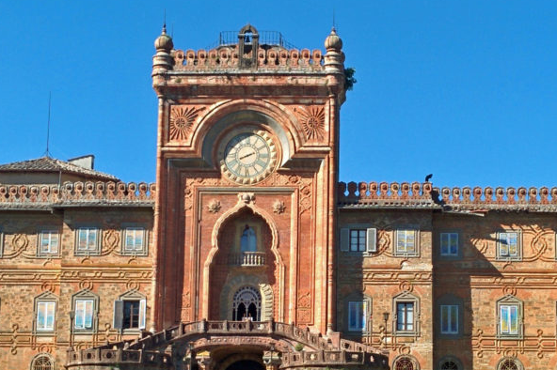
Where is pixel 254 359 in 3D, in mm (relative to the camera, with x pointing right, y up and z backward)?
(-1006, -7333, -50800)

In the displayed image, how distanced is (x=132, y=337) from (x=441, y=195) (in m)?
15.2

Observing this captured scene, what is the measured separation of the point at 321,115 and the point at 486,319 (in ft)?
37.9

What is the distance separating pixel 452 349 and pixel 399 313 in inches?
114

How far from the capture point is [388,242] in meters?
53.5

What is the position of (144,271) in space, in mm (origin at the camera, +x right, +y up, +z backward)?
(-5992, -3890, -53965)

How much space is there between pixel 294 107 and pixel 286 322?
9460mm

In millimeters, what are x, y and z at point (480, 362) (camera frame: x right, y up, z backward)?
(8819, -7800, -53265)

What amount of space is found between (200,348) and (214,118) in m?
11.0

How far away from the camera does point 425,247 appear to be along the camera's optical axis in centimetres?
5333

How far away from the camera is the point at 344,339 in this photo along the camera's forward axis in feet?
166

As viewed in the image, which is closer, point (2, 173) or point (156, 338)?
point (156, 338)

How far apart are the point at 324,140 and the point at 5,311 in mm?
16304

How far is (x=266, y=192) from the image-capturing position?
5300cm

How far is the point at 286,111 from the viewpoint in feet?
175

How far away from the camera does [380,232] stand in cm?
5354

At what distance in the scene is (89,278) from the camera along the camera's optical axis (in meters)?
54.0

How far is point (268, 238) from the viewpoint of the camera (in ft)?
174

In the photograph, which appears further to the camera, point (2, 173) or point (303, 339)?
point (2, 173)

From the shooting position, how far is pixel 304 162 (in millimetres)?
53073
